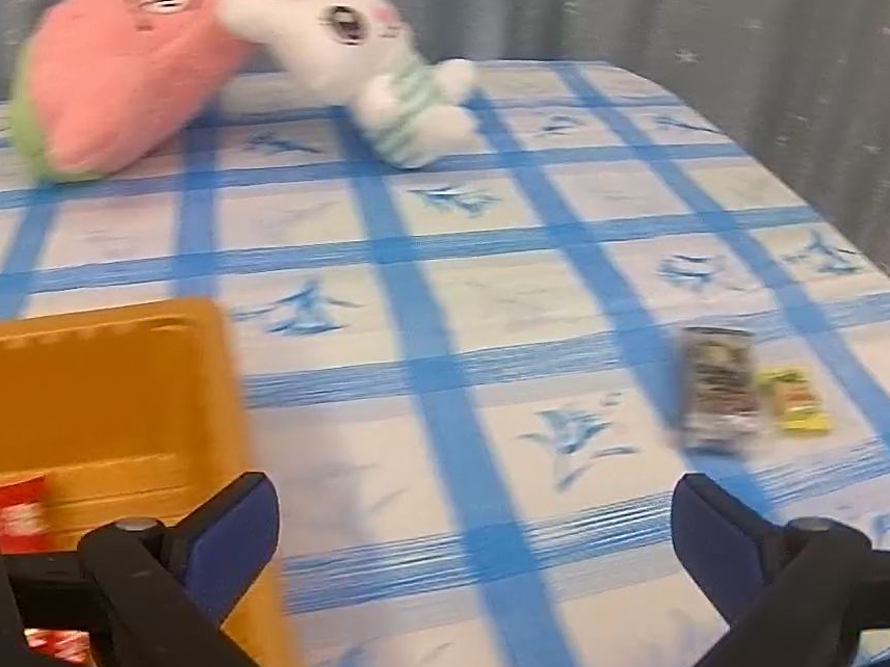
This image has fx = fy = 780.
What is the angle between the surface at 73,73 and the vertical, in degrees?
56
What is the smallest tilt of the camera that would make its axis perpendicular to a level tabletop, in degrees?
51
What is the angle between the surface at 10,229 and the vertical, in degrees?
90
